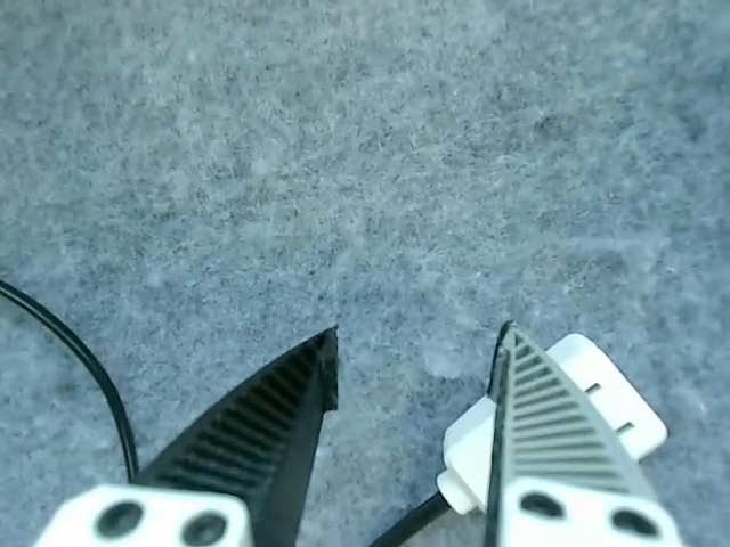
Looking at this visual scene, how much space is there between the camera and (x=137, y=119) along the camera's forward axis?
161 mm

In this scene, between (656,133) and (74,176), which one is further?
(74,176)

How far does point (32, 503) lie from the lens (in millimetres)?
168

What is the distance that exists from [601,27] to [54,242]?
0.176 m

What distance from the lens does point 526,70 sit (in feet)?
0.478

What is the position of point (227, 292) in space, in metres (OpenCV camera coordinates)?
(-0.042, 0.006, 0.158)

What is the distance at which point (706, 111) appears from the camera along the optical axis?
139mm

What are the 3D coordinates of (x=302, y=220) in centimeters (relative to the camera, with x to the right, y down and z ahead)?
(-1.8, -1.6, 15.4)

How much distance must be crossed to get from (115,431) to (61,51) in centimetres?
12.2

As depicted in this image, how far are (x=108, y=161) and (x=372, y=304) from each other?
0.095m

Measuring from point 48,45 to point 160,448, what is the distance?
134 mm

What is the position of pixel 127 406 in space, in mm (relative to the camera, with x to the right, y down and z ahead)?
(-74, 42, 163)

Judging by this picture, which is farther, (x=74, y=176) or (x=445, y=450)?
(x=74, y=176)

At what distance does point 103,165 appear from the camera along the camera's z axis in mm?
163

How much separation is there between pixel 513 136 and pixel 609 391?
73 millimetres

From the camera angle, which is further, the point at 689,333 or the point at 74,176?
the point at 74,176

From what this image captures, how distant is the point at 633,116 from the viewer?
14.2 cm

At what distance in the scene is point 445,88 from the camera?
149 millimetres

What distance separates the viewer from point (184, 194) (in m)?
0.159

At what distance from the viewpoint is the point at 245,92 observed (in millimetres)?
157

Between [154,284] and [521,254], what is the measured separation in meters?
0.111
